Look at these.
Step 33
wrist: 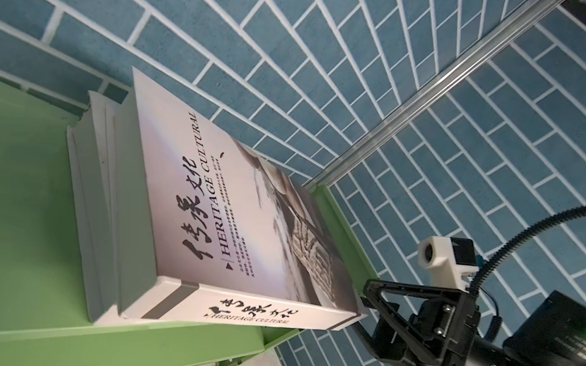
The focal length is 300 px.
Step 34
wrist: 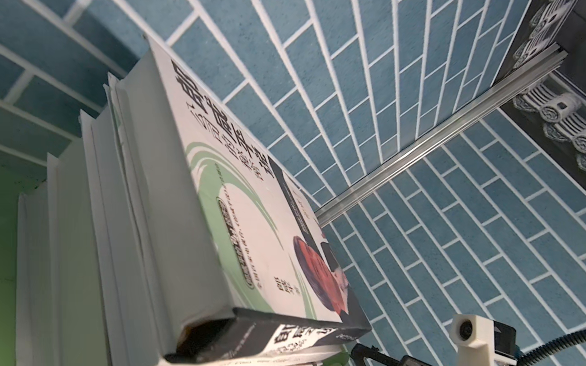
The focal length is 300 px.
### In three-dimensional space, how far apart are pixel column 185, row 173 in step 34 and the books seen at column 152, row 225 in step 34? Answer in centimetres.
My estimate is 2.9 cm.

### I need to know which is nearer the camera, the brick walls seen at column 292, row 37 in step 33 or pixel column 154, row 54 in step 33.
That's pixel column 154, row 54 in step 33.

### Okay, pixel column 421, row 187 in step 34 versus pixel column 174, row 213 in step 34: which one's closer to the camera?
Pixel column 174, row 213 in step 34, I think.

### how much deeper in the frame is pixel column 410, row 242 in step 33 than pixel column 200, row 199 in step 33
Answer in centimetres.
Around 53.1 cm, I think.

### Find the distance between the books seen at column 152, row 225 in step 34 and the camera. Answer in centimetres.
It's about 13.8 cm away.

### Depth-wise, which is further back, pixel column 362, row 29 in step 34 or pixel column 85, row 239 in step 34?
Probably pixel column 362, row 29 in step 34.

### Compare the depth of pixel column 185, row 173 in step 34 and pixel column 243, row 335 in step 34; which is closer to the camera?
Pixel column 243, row 335 in step 34 is nearer the lens.

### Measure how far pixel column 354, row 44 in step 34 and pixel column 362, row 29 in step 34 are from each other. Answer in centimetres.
About 1.8 cm apart.

